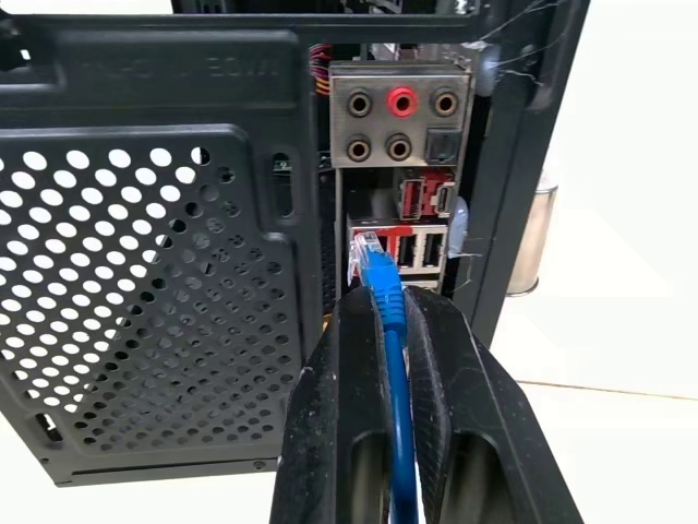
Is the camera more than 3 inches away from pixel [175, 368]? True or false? True
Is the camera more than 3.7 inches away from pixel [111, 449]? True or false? True
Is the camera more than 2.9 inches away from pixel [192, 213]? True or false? True
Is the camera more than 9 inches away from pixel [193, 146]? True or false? False
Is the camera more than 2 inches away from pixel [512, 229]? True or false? True
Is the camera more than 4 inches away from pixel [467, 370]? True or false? False
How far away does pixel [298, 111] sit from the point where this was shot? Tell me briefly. I'd estimate 4.5 inches.
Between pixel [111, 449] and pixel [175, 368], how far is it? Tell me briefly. Straight line: 2.3 inches.
